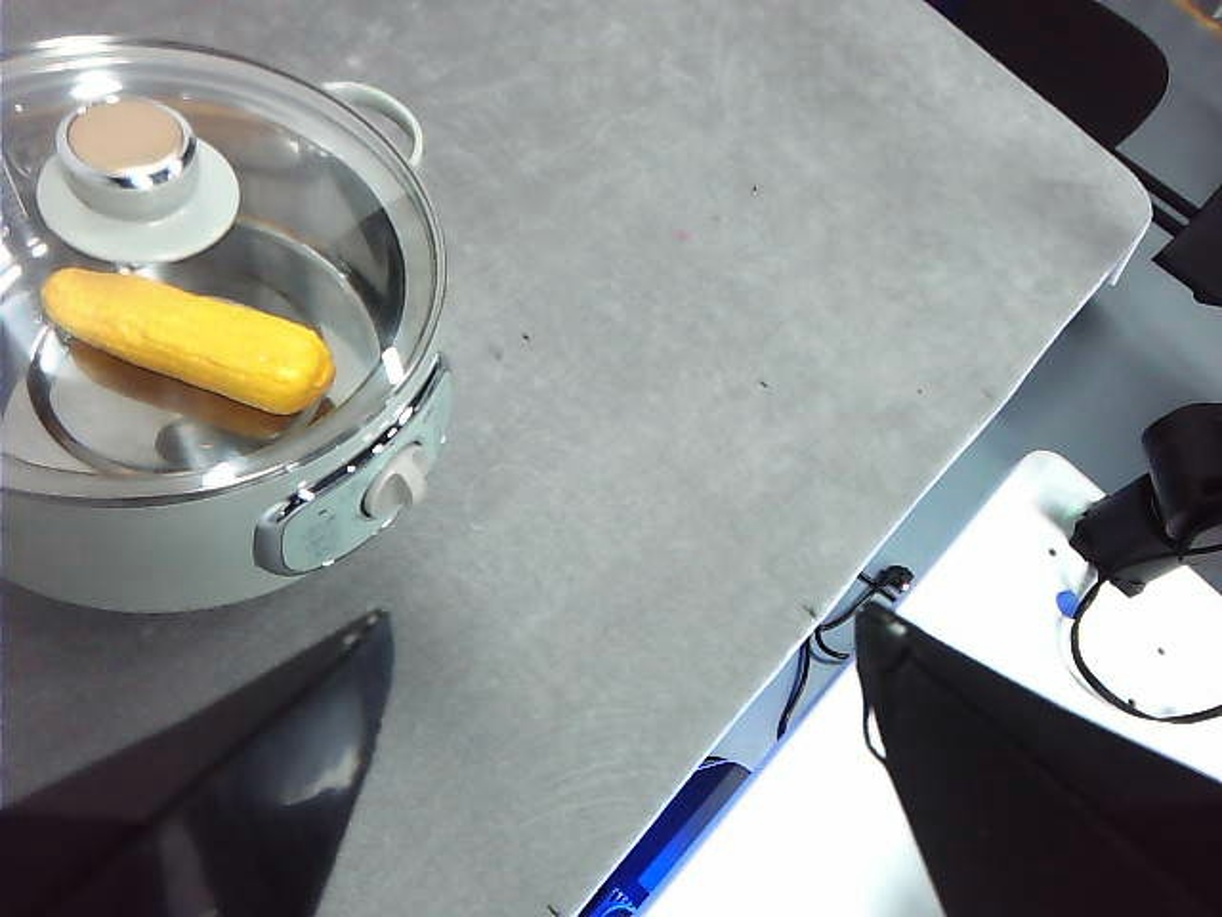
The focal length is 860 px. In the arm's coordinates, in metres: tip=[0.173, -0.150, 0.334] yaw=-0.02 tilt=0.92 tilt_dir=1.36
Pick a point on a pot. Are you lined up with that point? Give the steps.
Pot: pixel (189, 556)
Where the gripper would land if lowered straight down: (458, 871)
Offset right in the picture ≈ -0.124 m
Offset up in the picture ≈ 0.105 m
Picture right, in the arm's axes = (cos(yaw), sin(yaw)) = (cos(-0.02), sin(-0.02)) = (1.000, -0.020)
Picture up, in the arm's axes = (-sin(yaw), cos(yaw)) = (0.020, 1.000)
Move = offset right · picture right + offset up · picture up = -0.124 · (1.000, -0.020) + 0.105 · (0.020, 1.000) = (-0.122, 0.107) m
Target = tip + move = (0.173, -0.150) + (-0.122, 0.107) = (0.051, -0.043) m
Distance to move = √((-0.122)² + 0.107²) = 0.162 m
Lined up (within 0.02 m)? 0.162 ≥ 0.02, so no
